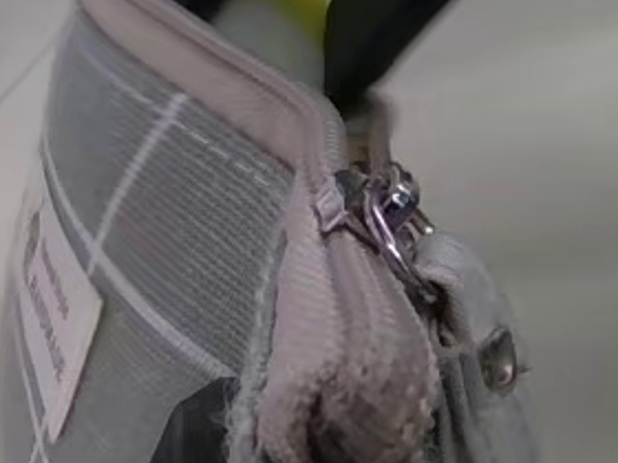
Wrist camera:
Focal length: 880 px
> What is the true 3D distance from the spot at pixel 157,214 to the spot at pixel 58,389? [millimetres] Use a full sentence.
The spot at pixel 58,389 lies at a distance from the spot at pixel 157,214 of about 42 millimetres.
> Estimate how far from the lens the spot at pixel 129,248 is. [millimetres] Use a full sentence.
From where the picture was taken, the spot at pixel 129,248 is about 123 millimetres away.
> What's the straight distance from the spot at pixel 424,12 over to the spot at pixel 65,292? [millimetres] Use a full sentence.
The distance of the spot at pixel 424,12 from the spot at pixel 65,292 is about 73 millimetres.
